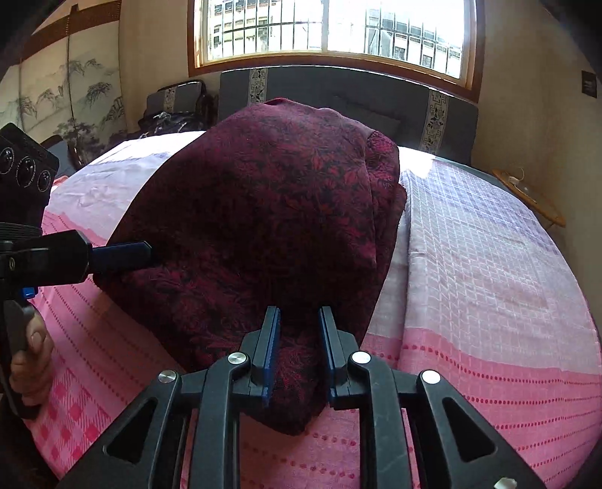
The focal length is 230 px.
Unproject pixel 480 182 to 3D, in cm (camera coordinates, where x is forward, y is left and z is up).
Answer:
(36.3, -38.0, 15.3)

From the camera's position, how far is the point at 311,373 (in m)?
0.10

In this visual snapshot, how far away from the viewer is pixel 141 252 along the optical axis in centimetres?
12.7

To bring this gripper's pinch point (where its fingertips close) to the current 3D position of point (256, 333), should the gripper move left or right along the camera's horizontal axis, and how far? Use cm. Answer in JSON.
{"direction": "left", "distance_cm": 2.0}

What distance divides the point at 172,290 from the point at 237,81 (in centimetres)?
144.4

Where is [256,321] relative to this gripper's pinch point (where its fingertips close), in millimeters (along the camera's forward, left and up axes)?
(-8, 25, 0)

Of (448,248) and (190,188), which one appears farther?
(448,248)

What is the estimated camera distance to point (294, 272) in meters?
0.13

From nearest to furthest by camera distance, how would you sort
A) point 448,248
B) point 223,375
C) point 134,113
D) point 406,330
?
point 223,375
point 406,330
point 448,248
point 134,113

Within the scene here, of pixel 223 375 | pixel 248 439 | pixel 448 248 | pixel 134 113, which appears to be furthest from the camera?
pixel 134 113

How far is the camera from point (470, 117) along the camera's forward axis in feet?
2.63

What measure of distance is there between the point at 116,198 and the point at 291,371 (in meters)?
0.36

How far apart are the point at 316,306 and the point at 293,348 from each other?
0.03m

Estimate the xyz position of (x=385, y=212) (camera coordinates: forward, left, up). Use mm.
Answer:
(147, -57, 28)

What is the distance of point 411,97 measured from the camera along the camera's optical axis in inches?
34.00

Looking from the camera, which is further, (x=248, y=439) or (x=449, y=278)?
(x=449, y=278)

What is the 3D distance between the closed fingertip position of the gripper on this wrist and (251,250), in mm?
49

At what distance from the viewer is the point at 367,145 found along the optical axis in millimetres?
185

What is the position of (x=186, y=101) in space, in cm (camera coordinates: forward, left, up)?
(117.1, 76.7, 103.6)

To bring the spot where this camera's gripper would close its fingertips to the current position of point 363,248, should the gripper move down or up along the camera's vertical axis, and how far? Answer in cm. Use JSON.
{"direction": "up", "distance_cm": 4.0}

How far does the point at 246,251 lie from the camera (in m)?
0.13

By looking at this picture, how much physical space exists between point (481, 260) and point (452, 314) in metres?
0.11

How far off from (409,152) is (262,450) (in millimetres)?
555

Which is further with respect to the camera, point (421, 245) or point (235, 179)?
point (421, 245)

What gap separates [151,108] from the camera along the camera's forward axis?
3.961 feet

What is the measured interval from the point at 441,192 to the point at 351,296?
0.30 meters

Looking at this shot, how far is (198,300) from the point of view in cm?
11.7
